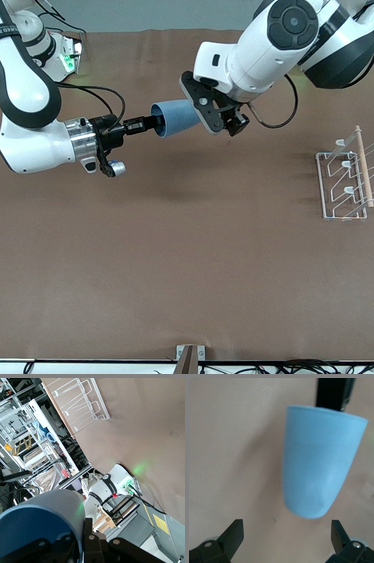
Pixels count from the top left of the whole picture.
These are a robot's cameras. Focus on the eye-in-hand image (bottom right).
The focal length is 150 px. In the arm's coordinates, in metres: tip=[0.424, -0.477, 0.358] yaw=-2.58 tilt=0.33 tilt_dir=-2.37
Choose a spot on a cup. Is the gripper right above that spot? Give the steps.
Cup: at (321, 462)
Spot straight below the gripper: (259, 488)
Error right in the image ≈ 0.032 m
Error up in the image ≈ 0.072 m
Image right, in the arm's axes = (cos(yaw), sin(yaw)) = (cos(-2.58), sin(-2.58)) = (-0.846, -0.533)
Image up, in the arm's axes = (-sin(yaw), cos(yaw)) = (0.533, -0.846)
Move = error right × image right + error up × image up = 0.032 × (-0.846, -0.533) + 0.072 × (0.533, -0.846) = (0.011, -0.078) m
New position = tip + move = (0.424, -0.477) + (0.011, -0.078) = (0.435, -0.555) m
Distance to move = √(0.011² + (-0.078)²) = 0.079 m
Lined up (within 0.02 m)? 0.079 ≥ 0.02, so no
